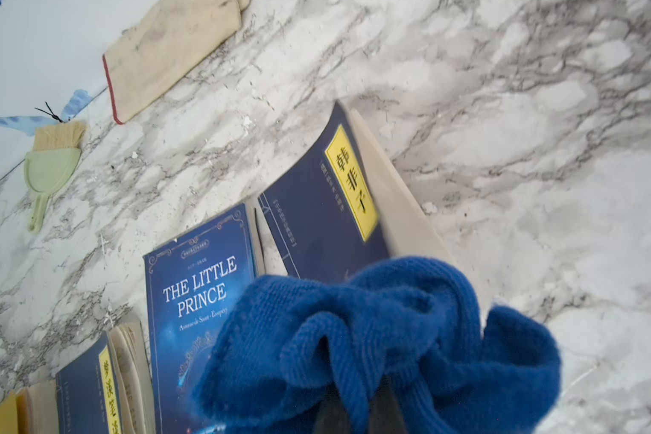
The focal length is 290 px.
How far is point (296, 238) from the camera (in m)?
0.263
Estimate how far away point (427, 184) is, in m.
0.243
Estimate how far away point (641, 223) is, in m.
0.191
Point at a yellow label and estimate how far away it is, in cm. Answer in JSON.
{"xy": [340, 156], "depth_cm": 24.7}
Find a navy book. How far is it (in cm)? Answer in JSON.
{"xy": [318, 207], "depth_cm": 25.7}
